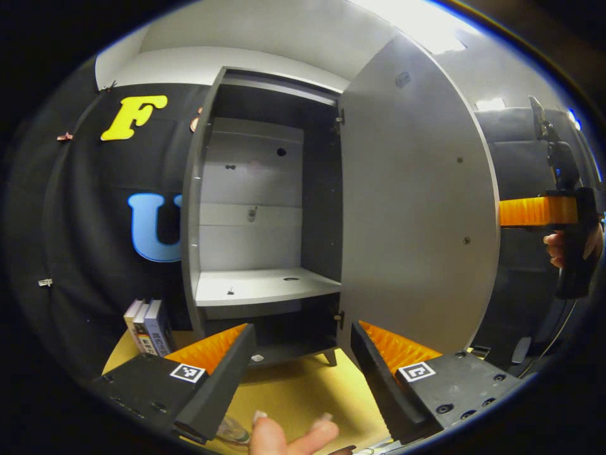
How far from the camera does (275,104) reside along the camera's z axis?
51.2 centimetres

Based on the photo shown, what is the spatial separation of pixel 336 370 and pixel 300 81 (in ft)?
3.195

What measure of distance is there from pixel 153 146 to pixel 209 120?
477mm

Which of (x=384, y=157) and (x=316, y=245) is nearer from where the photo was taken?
(x=384, y=157)

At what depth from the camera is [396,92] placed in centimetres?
29.5

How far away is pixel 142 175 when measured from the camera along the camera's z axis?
61.0cm

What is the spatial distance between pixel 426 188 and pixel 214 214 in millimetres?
586

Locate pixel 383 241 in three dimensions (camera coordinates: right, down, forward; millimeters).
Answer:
(156, 30, 369)

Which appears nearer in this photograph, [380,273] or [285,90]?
[380,273]

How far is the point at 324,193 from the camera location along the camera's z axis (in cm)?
58.8

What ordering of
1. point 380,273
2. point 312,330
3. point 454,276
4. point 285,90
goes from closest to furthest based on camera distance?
point 454,276 < point 380,273 < point 285,90 < point 312,330

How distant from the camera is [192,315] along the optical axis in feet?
1.030

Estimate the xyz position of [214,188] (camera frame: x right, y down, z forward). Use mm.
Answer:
(-292, -149, 609)

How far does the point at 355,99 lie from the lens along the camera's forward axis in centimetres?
41.5

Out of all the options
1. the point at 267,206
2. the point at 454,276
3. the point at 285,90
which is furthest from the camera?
the point at 267,206

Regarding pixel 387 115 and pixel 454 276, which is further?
pixel 387 115

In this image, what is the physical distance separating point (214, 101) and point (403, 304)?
0.651 meters

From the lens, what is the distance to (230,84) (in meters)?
0.371

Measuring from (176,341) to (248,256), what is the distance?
1.659ft

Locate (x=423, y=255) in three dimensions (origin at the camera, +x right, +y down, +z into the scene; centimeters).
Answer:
(19.5, 5.1, 28.3)

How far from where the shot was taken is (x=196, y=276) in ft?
1.313

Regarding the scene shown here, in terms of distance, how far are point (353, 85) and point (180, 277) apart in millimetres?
951

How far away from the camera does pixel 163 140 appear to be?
0.654m
